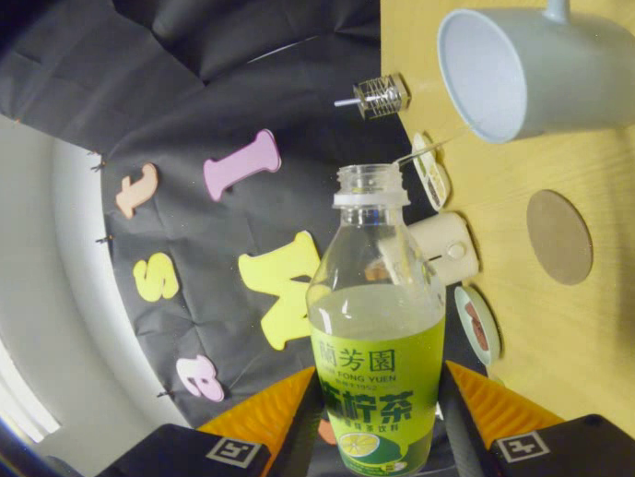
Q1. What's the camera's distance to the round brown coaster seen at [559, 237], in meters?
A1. 0.241 meters

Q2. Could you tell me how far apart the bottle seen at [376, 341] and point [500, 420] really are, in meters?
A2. 0.060 meters

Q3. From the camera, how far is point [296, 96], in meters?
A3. 0.833 meters

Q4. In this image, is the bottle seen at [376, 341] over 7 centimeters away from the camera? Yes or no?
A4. yes

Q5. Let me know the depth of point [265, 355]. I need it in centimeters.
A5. 93.3 centimeters

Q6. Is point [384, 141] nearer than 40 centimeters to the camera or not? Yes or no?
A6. no

